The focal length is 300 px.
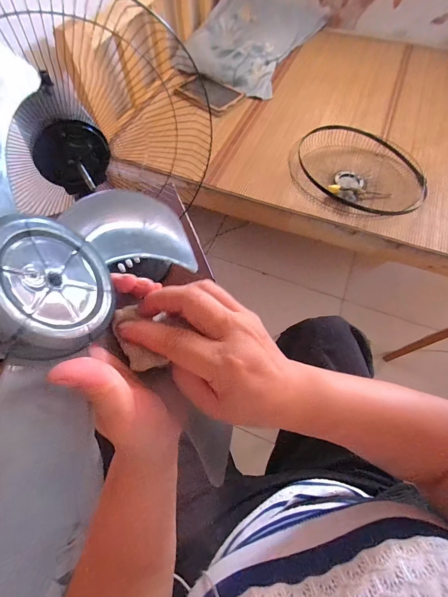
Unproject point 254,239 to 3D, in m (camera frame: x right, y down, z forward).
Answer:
(0.129, -0.245, 1.249)

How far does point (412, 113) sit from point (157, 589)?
1.44m

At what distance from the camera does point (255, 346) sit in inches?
7.97

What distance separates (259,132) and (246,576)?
45.51 inches

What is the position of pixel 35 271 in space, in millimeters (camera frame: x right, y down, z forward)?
(-105, -15, 167)

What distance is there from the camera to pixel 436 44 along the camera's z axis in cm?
123.9

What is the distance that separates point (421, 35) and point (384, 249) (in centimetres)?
108.2

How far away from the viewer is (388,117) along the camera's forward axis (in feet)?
3.55

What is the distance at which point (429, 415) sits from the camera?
0.886 feet

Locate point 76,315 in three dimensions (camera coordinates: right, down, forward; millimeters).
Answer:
(-88, 10, 179)

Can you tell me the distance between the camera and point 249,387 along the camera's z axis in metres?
0.20

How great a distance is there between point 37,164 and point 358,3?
1.61 meters

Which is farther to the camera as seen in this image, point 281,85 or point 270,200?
point 281,85

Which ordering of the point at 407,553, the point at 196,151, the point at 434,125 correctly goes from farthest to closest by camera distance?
1. the point at 434,125
2. the point at 196,151
3. the point at 407,553

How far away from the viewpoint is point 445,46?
122.3 centimetres

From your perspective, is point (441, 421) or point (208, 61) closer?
point (441, 421)

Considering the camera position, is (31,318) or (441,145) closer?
(31,318)

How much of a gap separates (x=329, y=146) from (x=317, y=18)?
2.827 ft

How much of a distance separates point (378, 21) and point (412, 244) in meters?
1.16

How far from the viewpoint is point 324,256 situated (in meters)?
1.17

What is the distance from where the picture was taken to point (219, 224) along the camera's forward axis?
4.007 feet

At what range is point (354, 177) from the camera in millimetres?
939

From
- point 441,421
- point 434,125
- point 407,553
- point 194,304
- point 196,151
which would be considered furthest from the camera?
point 434,125
